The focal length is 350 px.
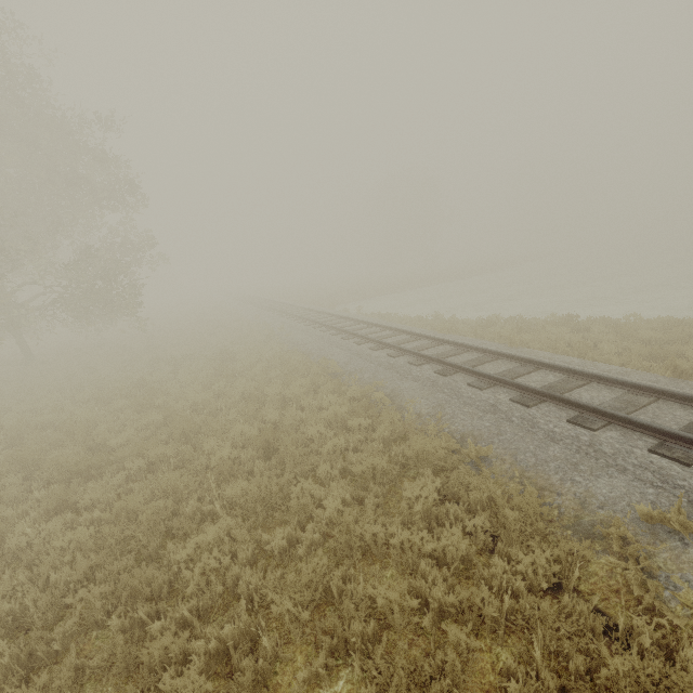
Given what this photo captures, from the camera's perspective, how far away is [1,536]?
6.18 m

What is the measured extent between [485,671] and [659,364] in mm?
9023

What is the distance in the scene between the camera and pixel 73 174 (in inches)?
719

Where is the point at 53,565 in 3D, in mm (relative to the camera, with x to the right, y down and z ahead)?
(-4547, 3404, 5379)

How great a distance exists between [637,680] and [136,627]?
16.8 ft

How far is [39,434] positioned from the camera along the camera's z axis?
9773mm

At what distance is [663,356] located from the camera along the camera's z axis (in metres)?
9.20

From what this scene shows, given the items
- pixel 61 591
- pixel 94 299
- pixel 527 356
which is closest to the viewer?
pixel 61 591

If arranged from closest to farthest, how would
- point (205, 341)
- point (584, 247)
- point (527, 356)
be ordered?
1. point (527, 356)
2. point (205, 341)
3. point (584, 247)

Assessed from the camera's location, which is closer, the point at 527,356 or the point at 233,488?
the point at 233,488

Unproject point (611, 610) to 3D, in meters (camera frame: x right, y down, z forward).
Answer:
(2.88, 2.87, 3.77)

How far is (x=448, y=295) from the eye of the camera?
31.1 meters

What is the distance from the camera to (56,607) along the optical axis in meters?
4.57

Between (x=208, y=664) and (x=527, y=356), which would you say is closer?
(x=208, y=664)

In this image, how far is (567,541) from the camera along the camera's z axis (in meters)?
4.40

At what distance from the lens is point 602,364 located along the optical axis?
9.12m

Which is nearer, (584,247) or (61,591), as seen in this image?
(61,591)

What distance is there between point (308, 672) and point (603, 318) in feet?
48.8

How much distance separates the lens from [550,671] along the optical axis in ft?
10.5
